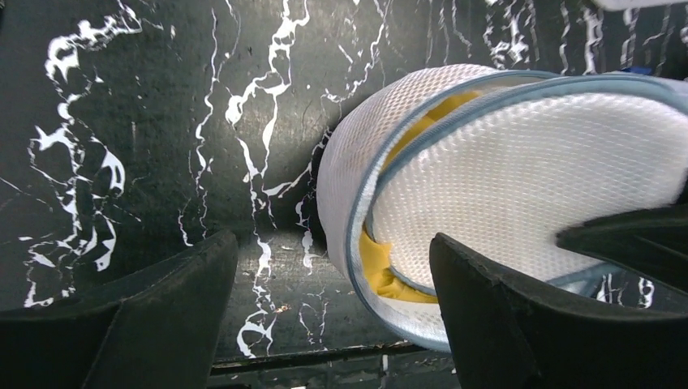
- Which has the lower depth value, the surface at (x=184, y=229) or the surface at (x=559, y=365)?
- The surface at (x=559, y=365)
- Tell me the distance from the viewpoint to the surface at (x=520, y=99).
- Approx. 5.3 inches
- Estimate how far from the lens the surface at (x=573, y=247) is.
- Approx. 8.1 inches
